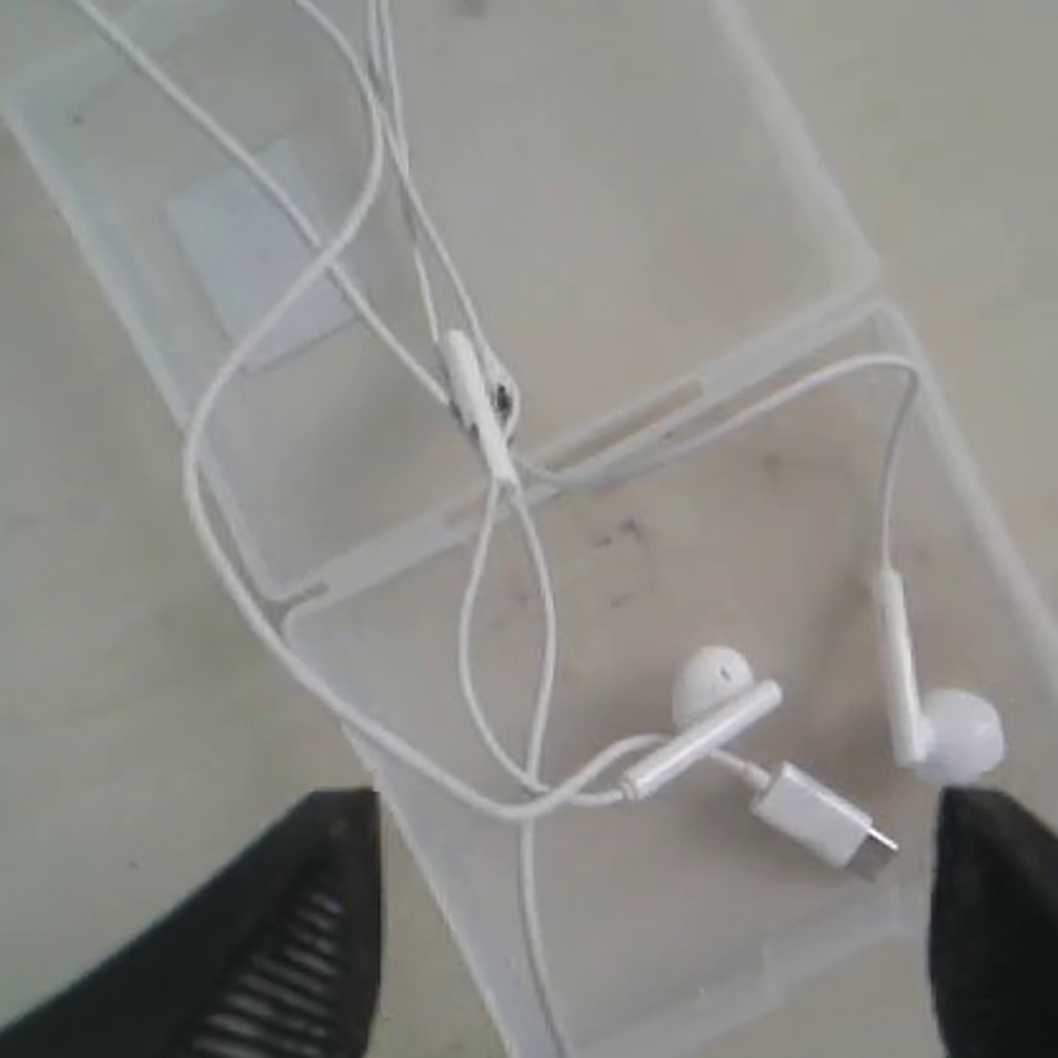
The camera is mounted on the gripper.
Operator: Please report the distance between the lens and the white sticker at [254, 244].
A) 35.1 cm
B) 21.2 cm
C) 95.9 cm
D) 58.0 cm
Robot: B
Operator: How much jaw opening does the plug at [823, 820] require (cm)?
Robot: 1.1 cm.
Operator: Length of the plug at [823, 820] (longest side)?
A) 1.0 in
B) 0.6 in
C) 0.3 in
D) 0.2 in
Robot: A
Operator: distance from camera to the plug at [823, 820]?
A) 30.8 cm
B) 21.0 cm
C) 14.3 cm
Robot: B
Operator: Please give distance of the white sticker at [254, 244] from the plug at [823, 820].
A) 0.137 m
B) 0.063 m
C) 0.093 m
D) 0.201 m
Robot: A
